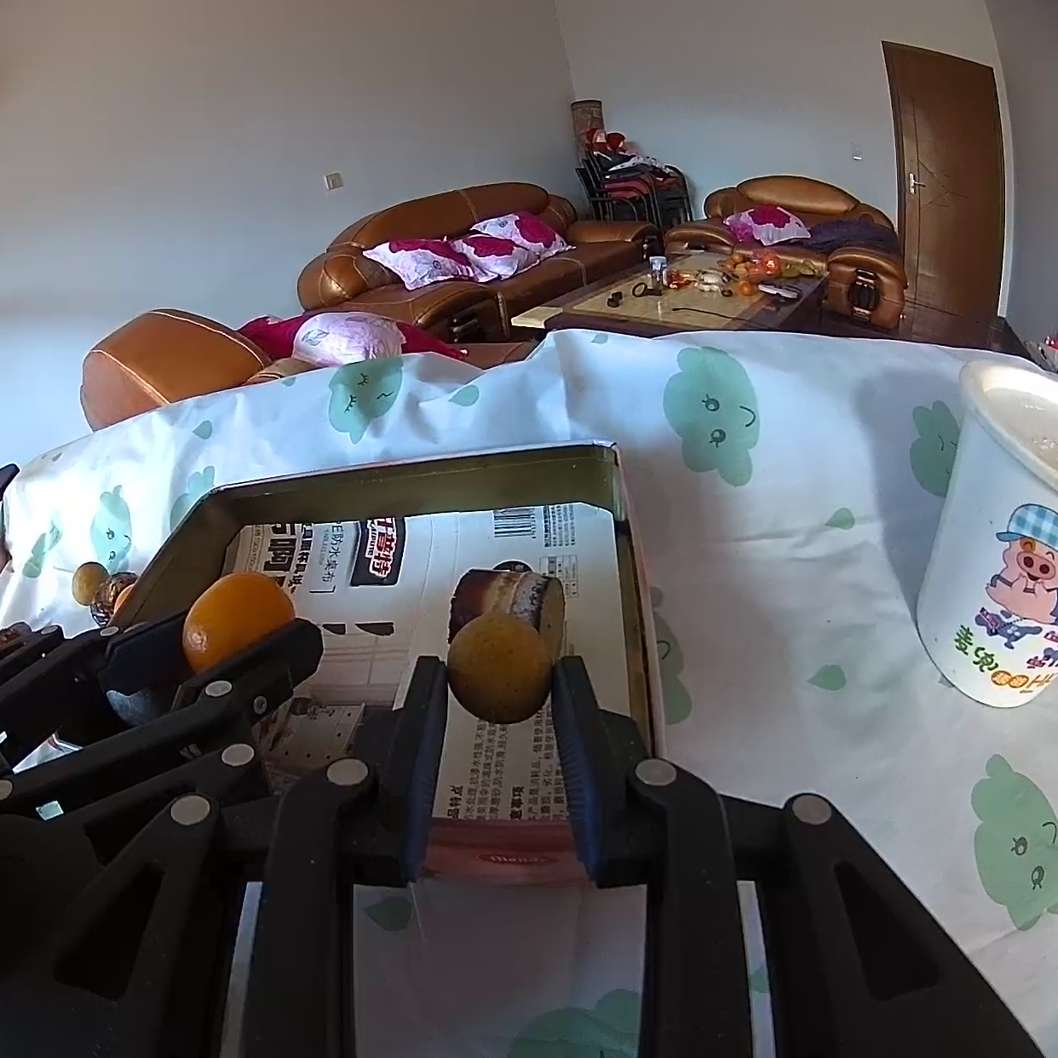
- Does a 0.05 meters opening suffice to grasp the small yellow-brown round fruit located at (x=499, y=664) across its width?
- yes
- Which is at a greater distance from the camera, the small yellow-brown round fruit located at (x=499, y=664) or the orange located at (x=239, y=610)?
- The orange.
